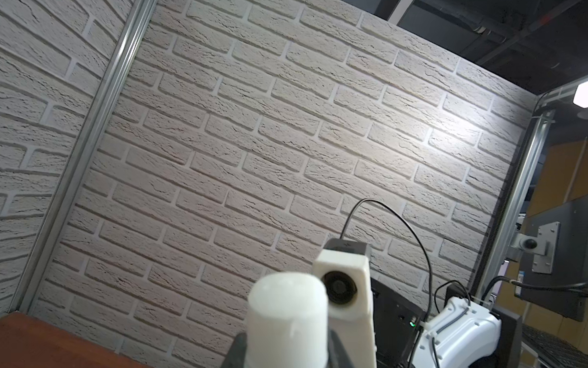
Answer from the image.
How far does point <114, 198> lie from the point of view of this shot?
[A] 55.2 inches
[B] 117.2 inches
[C] 26.0 inches
[D] 249.0 inches
=> C
How far does point <24, 296> lie from the point of view of this shot?
[A] 7.2 inches
[B] 44.6 inches
[C] 13.2 inches
[D] 24.3 inches
=> D
How far does point <519, 120> lie from the point of view of this shot?
[A] 54.5 inches
[B] 28.6 inches
=> B
How far does point <316, 314> lie from the point of view of this shot?
[A] 1.9 inches
[B] 2.9 inches
=> B
How far does point <229, 190> lie from the point of view of this shot?
[A] 7.7 inches
[B] 26.4 inches
[C] 14.3 inches
=> B
How far does point <52, 238> lie from the point of view of this shot?
[A] 37.0 inches
[B] 16.6 inches
[C] 24.8 inches
[D] 11.2 inches
=> C
What's the z-distance of point <105, 135> from the camera?
[A] 26.1 inches
[B] 87.2 inches
[C] 58.3 inches
[D] 39.0 inches
=> A
